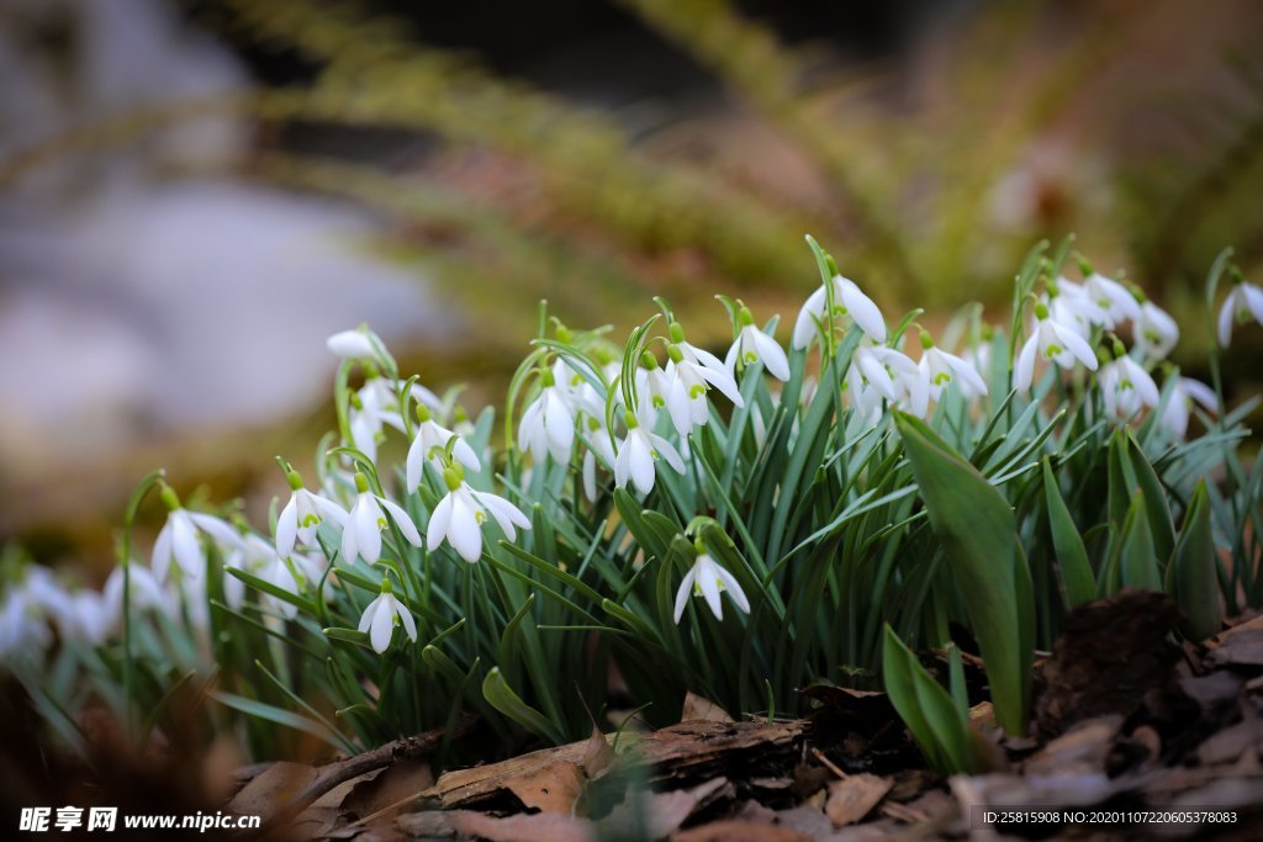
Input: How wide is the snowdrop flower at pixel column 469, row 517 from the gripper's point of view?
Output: Something like 3 centimeters.
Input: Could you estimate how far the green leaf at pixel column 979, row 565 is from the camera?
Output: 42 centimeters or so.
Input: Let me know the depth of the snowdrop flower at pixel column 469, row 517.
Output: It's roughly 44 centimeters from the lens.
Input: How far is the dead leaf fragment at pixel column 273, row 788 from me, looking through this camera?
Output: Close to 50 centimeters.
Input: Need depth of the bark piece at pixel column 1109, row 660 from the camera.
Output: It's about 42 centimeters away.
